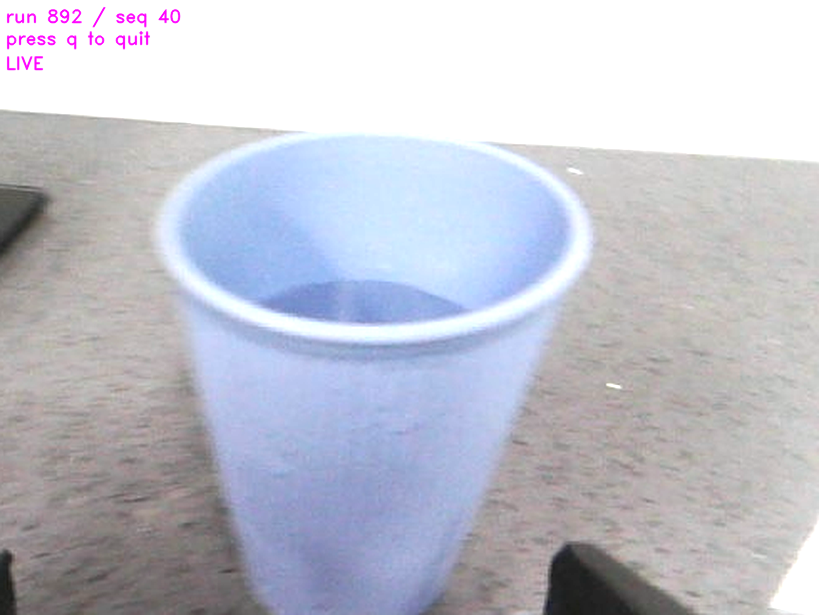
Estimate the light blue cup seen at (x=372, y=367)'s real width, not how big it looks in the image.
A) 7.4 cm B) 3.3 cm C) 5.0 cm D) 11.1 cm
A
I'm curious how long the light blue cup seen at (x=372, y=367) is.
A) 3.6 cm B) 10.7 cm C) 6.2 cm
B
